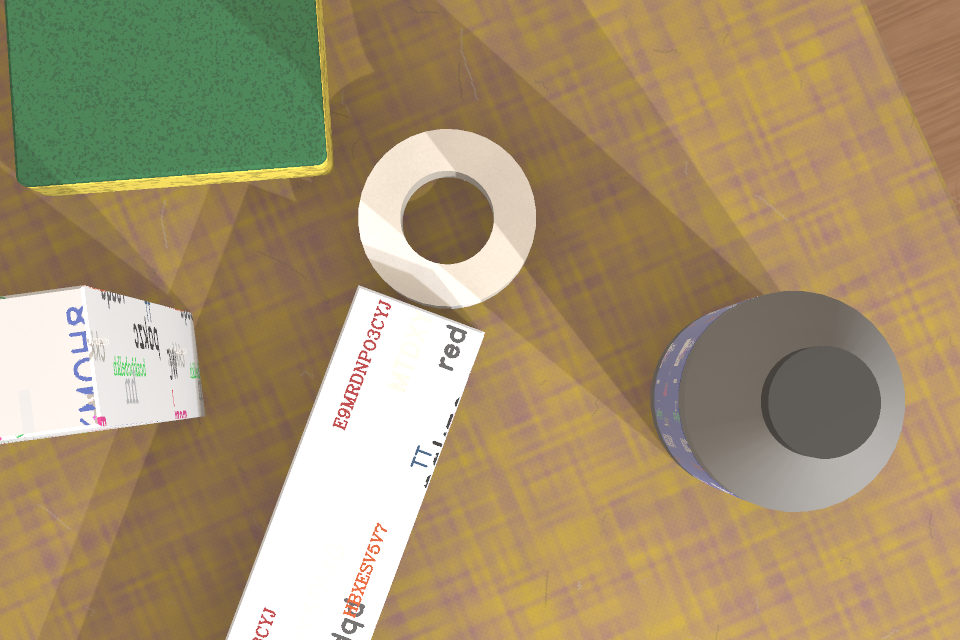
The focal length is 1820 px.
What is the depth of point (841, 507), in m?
0.634
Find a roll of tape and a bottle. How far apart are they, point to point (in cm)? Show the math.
Roll of tape: at (423, 168), depth ≈ 62.0 cm
Bottle: at (780, 400), depth ≈ 48.3 cm
Offset across the image ≈ 12.3 cm
Depth offset = 62.0 − 48.3 = 13.7 cm
Total distance = √(offset across the image² + depth offset²) = √(12.3² + 13.7²) = 18.4 cm
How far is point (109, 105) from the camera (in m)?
0.605
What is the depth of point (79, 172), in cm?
60.4
